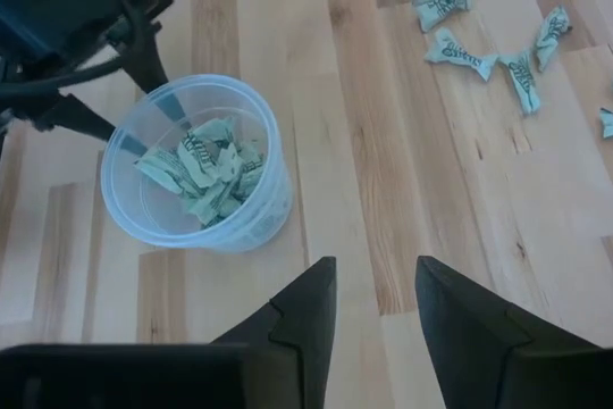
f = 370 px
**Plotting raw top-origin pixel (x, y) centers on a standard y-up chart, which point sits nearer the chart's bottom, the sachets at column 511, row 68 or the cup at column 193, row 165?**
the sachets

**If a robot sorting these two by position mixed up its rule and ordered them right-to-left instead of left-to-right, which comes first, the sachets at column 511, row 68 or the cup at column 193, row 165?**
the sachets

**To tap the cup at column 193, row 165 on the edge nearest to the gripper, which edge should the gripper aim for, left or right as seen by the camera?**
right

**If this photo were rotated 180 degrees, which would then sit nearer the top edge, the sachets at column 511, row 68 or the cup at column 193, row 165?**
the cup

